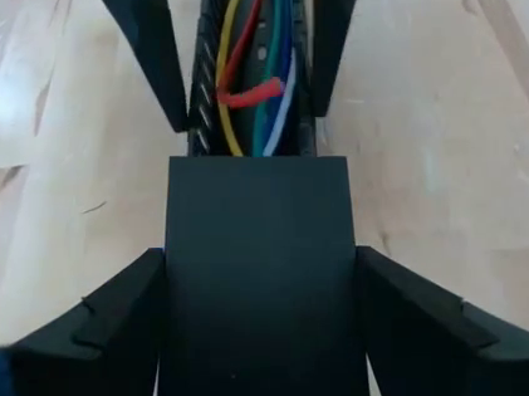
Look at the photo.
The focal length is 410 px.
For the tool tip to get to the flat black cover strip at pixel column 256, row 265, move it 3 mm left, 7 mm up and 10 mm back.
